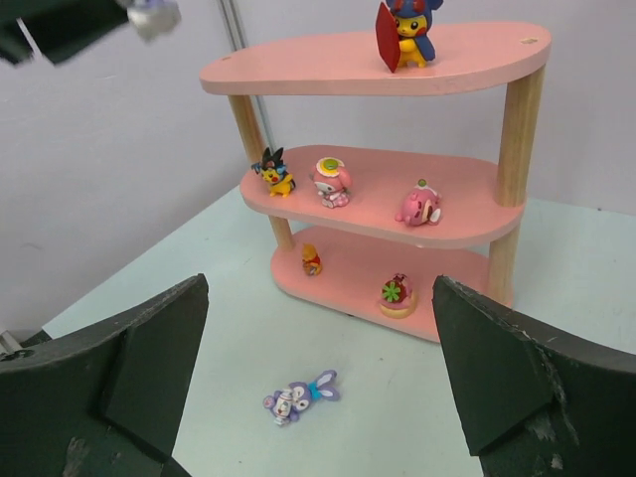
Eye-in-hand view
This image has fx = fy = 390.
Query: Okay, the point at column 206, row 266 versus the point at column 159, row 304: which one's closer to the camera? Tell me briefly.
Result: The point at column 159, row 304.
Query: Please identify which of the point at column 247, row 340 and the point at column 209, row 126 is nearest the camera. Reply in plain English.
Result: The point at column 247, row 340, by the look of it.
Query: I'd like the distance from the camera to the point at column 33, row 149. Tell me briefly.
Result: Close to 0.676 meters.
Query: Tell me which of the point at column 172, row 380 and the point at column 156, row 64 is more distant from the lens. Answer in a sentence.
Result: I think the point at column 156, row 64.
